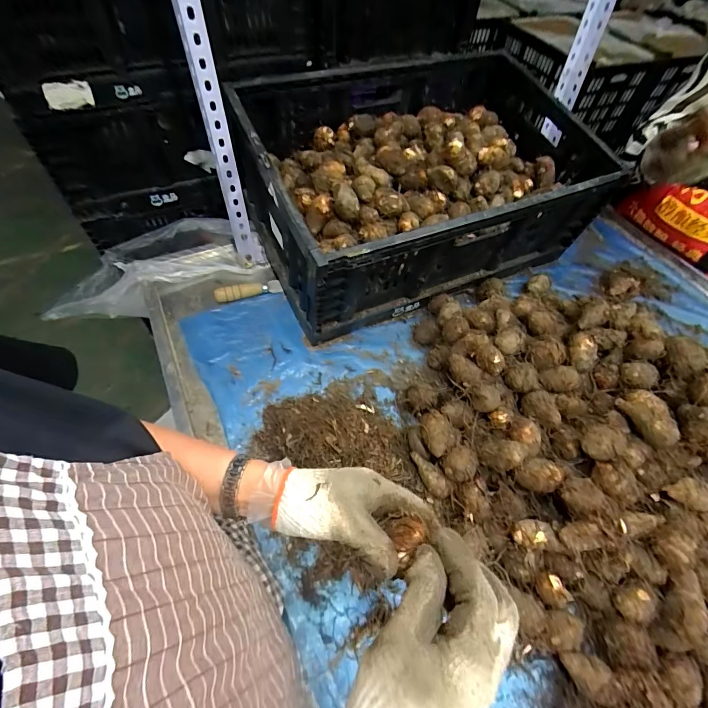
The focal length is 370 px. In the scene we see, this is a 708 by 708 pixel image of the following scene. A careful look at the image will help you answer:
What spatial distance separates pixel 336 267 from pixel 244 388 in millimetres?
263

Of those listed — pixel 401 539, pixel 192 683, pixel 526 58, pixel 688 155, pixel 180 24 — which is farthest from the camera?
pixel 526 58

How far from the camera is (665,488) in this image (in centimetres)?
46.3

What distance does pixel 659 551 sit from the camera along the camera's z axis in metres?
0.420

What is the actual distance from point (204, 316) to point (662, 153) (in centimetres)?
78.2

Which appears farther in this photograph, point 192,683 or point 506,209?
point 506,209

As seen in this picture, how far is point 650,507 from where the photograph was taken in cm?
47.0

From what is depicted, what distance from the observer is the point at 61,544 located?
6.92 inches

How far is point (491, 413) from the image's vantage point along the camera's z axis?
1.740ft

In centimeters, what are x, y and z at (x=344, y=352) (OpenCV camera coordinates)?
(-1.6, -0.2, 65.7)

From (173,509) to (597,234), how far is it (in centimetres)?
95.7

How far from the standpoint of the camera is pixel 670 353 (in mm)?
499

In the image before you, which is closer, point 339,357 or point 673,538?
point 673,538

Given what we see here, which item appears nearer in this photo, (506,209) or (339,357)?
(506,209)

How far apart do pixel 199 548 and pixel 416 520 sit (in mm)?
160

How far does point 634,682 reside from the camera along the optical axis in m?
0.389

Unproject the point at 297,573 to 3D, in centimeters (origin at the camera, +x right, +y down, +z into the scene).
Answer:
(-7.1, 27.6, 46.4)

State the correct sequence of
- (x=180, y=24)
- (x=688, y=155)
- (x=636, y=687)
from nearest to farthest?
(x=636, y=687), (x=180, y=24), (x=688, y=155)

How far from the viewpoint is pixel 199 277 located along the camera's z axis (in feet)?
2.428

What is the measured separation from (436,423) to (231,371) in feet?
1.138

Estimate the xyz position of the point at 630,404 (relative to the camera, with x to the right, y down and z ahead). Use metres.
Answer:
(0.364, 0.066, 0.485)

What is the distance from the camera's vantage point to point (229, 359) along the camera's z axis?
0.636 metres

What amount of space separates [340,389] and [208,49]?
50.8cm
